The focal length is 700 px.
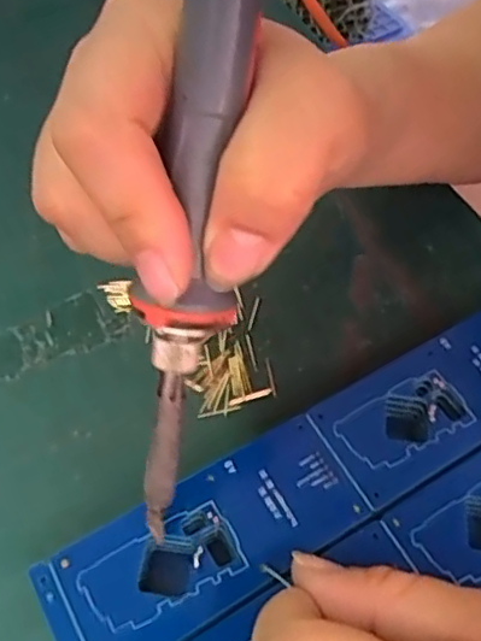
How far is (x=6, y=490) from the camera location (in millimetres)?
235

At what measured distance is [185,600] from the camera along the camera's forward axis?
202 mm

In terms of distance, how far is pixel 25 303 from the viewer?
27.9 centimetres

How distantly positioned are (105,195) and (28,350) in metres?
0.125

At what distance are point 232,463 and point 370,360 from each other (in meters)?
0.076

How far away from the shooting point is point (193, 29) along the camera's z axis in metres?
0.157

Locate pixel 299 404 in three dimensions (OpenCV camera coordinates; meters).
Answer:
(0.022, 0.030, 0.255)

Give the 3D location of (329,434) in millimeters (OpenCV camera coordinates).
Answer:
(29, 36, 229)

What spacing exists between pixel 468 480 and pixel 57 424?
0.455 feet

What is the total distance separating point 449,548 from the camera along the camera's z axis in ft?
0.688

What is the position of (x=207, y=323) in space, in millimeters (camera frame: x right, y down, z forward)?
(-8, 0, 171)

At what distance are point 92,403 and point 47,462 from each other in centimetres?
2.5

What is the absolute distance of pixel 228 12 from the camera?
0.155 m

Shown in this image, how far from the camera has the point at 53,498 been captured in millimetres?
234

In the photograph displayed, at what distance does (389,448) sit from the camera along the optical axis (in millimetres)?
226

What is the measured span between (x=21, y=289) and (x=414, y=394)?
15.8 cm

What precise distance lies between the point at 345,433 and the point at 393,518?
0.099ft

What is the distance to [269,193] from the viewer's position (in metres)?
0.150
